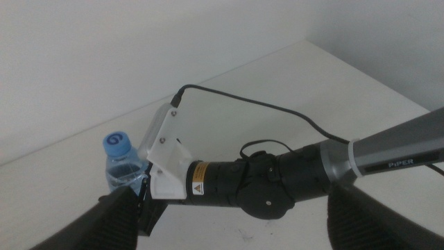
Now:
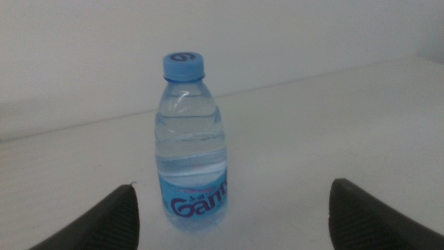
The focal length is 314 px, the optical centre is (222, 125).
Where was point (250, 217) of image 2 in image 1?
[178, 213]
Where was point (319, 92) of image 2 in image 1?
[226, 89]
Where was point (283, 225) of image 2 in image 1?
[198, 215]
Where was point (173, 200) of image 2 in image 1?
hidden
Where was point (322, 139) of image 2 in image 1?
[226, 139]
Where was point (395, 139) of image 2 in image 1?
[273, 132]
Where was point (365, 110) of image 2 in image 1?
[257, 106]
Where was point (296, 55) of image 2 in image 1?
[205, 61]
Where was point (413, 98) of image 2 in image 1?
[292, 89]
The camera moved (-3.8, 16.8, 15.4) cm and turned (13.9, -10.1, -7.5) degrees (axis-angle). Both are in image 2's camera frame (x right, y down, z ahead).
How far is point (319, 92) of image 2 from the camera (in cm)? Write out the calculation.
In image 1: (226, 89)
Lens distortion: small
Corrected for the turn = (226, 89) rotated by (-13.9, 10.1, 7.5) degrees = (282, 170)
Parallax in y = 170 - 92 = 78 px
Pixels from centre = 170 - 125 = 45 px
Depth = (focal length × move down - pixels from centre × move ahead) / parallax = (314 × 16.8 - 45 × 15.4) / 78 = (5275.2 - 693) / 78 = 4582.2 / 78 = 58.7 cm
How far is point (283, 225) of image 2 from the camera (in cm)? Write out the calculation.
In image 1: (198, 215)
Lens distortion: small
Corrected for the turn = (198, 215) rotated by (-13.9, 10.1, 7.5) degrees = (236, 305)
Parallax in y = 305 - 225 = 80 px
Pixels from centre = 305 - 125 = 180 px
Depth = (focal length × move down - pixels from centre × move ahead) / parallax = (314 × 16.8 - 180 × 15.4) / 80 = (5275.2 - 2772) / 80 = 2503.2 / 80 = 31.3 cm
